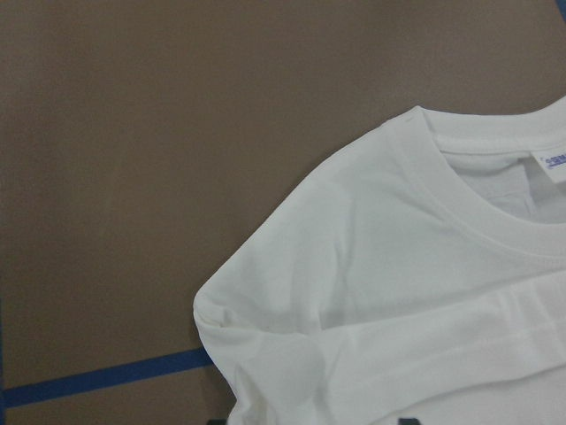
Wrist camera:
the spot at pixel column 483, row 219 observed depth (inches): 9.6
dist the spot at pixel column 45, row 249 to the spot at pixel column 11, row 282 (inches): 1.0
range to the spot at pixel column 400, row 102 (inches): 10.4
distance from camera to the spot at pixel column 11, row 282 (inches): 9.2
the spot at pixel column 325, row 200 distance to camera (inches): 9.7
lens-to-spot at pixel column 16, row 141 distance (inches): 10.0
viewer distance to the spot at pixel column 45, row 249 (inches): 9.4
